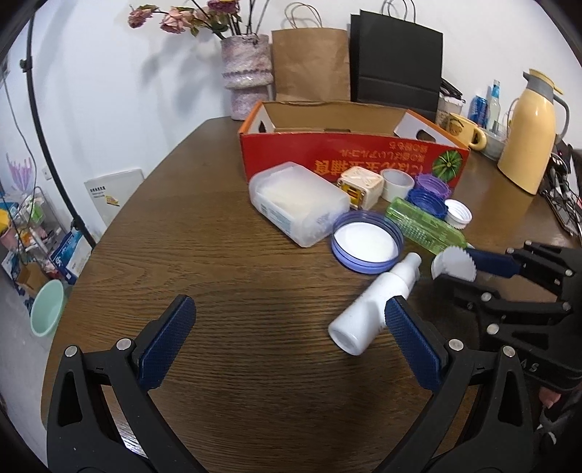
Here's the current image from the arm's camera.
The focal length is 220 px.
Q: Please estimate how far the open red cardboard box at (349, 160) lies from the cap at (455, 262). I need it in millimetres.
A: 172mm
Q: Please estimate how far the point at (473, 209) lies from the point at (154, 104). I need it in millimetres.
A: 881mm
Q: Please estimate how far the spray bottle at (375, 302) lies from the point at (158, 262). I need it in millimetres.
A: 194mm
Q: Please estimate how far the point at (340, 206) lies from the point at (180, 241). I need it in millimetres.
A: 162mm
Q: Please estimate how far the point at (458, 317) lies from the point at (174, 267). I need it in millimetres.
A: 255mm
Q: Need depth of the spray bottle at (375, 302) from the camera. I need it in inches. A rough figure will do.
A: 5in
